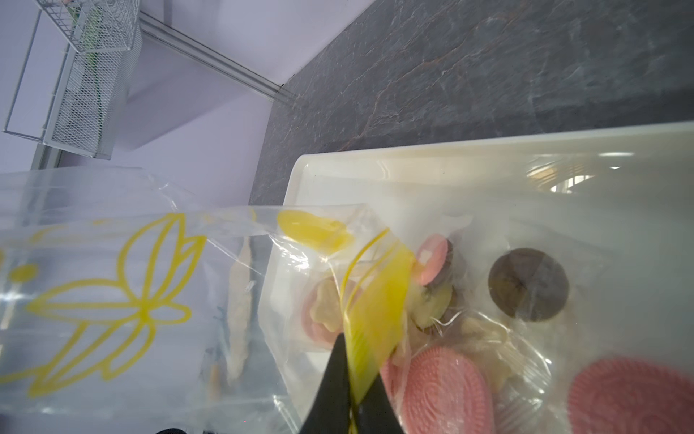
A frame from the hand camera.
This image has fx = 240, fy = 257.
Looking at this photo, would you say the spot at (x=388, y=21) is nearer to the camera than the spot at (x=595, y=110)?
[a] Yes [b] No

[b]

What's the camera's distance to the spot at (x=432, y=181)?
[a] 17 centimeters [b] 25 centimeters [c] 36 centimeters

[a]

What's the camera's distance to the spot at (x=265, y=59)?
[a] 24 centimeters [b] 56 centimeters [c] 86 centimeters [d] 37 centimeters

[b]

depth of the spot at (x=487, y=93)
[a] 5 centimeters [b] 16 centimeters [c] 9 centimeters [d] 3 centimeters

[b]

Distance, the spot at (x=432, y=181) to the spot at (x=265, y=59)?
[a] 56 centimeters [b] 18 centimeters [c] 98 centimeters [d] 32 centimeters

[a]

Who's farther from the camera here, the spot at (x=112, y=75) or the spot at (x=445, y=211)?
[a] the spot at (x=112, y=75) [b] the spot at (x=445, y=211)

[a]

